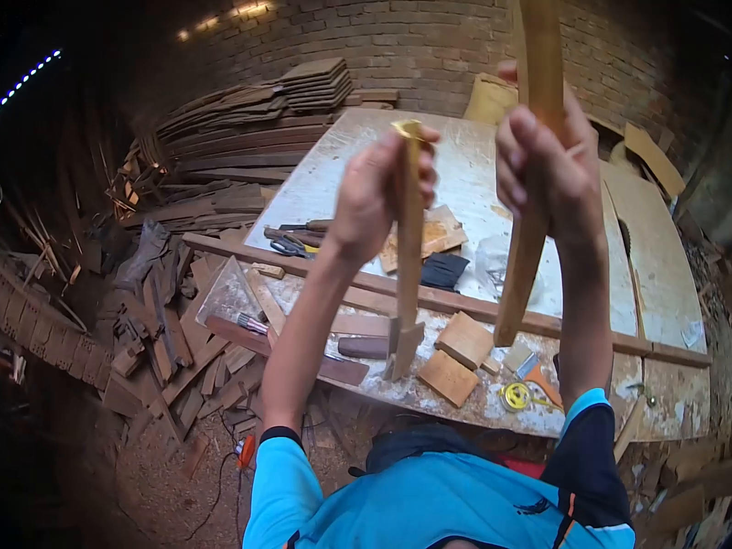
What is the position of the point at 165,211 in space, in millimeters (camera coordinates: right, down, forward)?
(-2161, -692, 2402)

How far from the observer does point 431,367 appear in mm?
550

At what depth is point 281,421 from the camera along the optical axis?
0.268m

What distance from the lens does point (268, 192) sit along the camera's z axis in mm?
1968

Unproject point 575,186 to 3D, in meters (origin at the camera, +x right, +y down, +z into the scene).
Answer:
(0.111, -0.048, 0.115)

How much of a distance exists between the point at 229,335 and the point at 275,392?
0.499 m

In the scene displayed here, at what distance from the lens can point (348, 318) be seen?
0.667 metres

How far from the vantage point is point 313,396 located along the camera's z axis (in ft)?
4.125

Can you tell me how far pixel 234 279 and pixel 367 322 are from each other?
429mm

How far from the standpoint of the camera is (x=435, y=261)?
0.651m

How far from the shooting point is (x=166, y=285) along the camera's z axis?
1.557 m

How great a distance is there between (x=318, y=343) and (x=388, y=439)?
0.268 m

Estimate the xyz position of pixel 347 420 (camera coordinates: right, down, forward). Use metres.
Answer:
(-0.097, 0.705, 1.229)

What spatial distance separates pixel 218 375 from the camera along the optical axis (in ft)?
4.292

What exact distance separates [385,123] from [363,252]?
3.744ft

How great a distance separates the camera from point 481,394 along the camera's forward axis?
527mm

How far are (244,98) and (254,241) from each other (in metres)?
1.986
